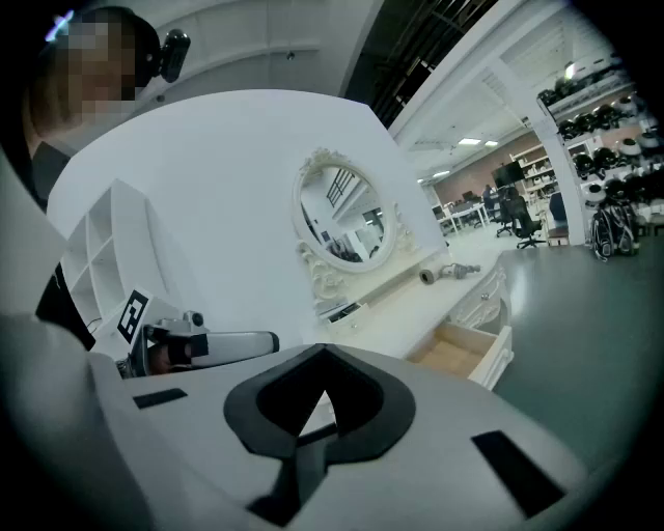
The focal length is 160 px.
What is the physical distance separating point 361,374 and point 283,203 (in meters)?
0.787

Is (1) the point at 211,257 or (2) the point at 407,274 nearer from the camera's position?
(1) the point at 211,257

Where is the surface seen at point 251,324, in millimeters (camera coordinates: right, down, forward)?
(-372, 276, 667)

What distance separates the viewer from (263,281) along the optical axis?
0.694 m

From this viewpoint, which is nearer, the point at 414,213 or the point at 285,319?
the point at 285,319

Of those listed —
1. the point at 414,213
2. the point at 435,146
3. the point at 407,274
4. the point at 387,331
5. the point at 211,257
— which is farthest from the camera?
the point at 435,146

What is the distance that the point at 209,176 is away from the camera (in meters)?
0.635

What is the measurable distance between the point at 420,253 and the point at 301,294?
0.699 metres

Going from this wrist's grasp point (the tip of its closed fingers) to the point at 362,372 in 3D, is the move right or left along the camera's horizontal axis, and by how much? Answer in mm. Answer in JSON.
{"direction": "right", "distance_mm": 24}

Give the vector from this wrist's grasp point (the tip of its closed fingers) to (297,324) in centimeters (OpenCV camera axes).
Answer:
(-15.3, 22.9, 61.2)

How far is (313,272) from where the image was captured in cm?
73.6

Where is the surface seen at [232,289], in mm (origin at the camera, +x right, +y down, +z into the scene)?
(-454, 113, 656)

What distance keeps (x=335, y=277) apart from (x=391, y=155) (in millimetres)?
921

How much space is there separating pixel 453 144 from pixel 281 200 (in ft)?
16.129

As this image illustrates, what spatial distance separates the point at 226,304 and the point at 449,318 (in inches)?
36.05

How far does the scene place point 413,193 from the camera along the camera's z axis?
0.918 m

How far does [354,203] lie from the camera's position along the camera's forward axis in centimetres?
84.2

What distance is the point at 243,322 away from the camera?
65.8 cm

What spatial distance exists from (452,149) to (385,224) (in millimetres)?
4657

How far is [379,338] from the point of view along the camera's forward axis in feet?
1.526

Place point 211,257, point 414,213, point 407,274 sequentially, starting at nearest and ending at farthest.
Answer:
point 211,257 → point 407,274 → point 414,213

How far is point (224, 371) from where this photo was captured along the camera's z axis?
0.062 meters

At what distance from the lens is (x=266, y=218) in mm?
705

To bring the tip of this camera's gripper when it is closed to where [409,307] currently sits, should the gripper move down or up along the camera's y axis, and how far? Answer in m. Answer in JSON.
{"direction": "down", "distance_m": 0.107}

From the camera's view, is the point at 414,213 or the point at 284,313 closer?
the point at 284,313

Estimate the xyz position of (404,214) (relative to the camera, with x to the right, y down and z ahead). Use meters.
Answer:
(0.450, -0.315, 0.878)

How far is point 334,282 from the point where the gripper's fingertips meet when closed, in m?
0.645
